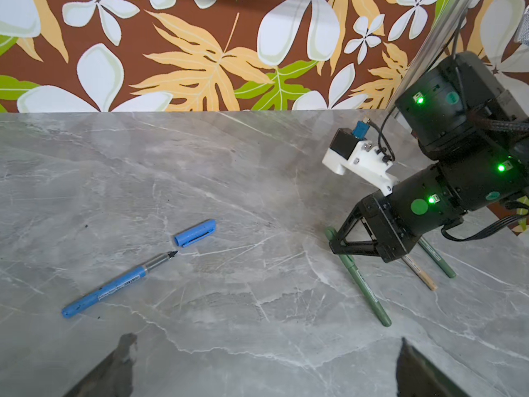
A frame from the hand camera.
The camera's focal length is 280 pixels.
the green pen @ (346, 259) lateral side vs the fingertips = right
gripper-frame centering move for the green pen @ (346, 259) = right 11.7 cm; down 15.3 cm
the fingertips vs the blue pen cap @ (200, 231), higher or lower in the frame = lower
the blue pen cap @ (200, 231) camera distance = 36.2 cm
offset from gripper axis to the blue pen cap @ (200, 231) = left 8.2 cm; down 10.4 cm
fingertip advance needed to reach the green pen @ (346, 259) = 25.7 cm
